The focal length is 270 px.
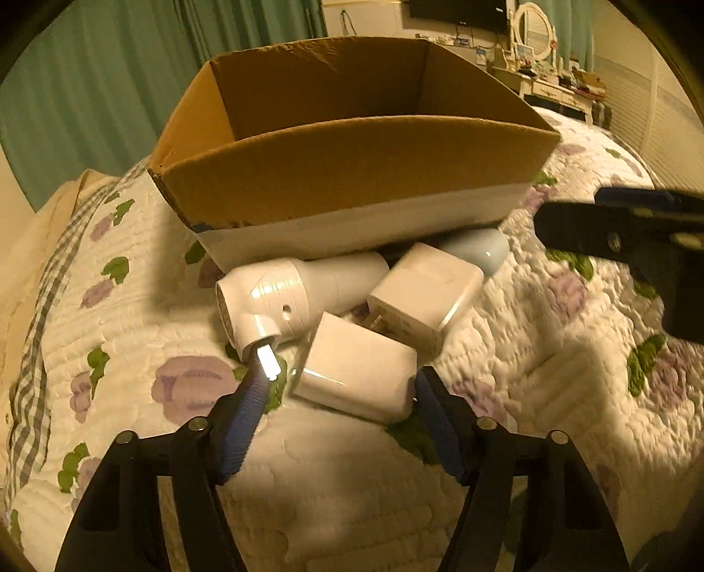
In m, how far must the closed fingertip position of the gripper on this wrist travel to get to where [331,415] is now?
0.026

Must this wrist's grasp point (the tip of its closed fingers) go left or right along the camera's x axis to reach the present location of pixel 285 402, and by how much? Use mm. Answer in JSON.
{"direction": "left", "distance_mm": 24}

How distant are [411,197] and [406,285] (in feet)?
0.148

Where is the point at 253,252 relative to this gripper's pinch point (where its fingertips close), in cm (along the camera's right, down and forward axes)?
(-4.4, -5.9, 0.1)

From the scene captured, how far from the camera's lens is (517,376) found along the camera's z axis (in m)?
0.127

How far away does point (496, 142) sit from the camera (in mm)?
98

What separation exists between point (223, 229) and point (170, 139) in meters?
0.053

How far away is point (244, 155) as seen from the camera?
0.081 m

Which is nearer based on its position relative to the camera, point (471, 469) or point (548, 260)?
point (471, 469)

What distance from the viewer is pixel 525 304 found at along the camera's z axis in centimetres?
14.1

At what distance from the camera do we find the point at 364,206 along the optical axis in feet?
0.402

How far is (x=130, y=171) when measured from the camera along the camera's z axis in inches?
12.41

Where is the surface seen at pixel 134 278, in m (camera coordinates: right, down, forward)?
(-0.171, -0.018, 0.177)

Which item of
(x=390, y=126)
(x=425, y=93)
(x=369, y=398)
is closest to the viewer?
(x=390, y=126)

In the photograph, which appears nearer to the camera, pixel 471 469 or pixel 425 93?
pixel 471 469

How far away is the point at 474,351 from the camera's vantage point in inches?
5.41

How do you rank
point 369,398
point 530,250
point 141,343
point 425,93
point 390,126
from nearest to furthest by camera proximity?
point 390,126 < point 369,398 < point 141,343 < point 530,250 < point 425,93

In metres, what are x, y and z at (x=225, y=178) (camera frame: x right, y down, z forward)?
(-0.043, -0.045, 0.087)

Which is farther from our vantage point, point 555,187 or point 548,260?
point 555,187

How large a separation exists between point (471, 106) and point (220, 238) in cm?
21.9

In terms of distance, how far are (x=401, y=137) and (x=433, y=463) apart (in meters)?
0.137

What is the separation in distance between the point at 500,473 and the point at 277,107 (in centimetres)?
30.1

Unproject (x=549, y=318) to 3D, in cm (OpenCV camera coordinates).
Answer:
(13.1, 1.1, 13.2)

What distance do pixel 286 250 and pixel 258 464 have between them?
102 mm

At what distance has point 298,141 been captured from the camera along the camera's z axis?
0.082 m

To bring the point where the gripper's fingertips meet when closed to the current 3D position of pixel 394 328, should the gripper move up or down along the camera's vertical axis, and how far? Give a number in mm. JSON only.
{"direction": "up", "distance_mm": 20}

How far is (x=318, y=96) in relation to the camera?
0.211m
